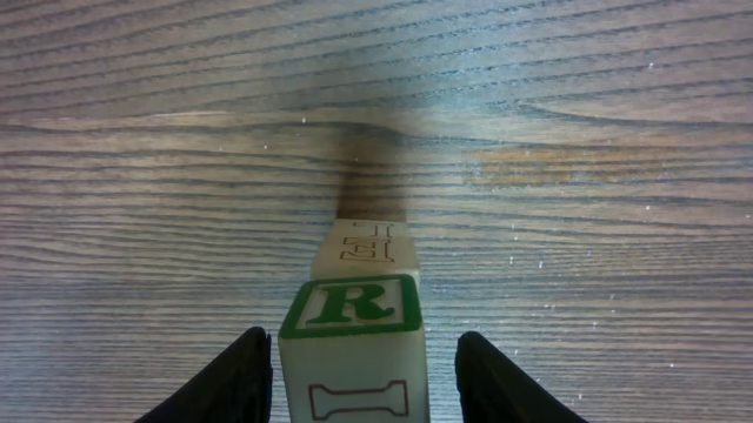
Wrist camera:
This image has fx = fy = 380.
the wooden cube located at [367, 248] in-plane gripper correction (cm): left: 0.2 / up: 1.1
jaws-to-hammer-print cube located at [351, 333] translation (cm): left: 0.4 / up: 1.7 / back: 1.3
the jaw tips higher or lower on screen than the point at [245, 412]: higher
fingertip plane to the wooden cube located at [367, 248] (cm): 3.0
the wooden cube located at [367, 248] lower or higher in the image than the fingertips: higher
